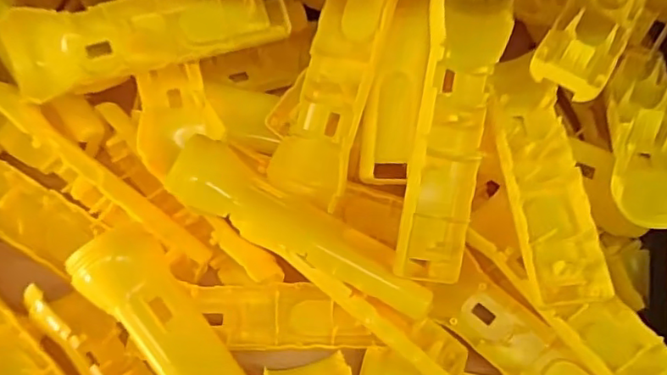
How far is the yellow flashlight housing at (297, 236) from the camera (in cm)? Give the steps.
Opposite edges: (176, 158), (430, 303)
Actual size ≈ 16.6 cm
Size in pixels = √((430 - 176)² + (303 - 158)²) = 292 px
Focal length ≈ 570 px
Depth = focal length × actual size / size in pixels = 570 × 16.6 / 292 = 32.4 cm
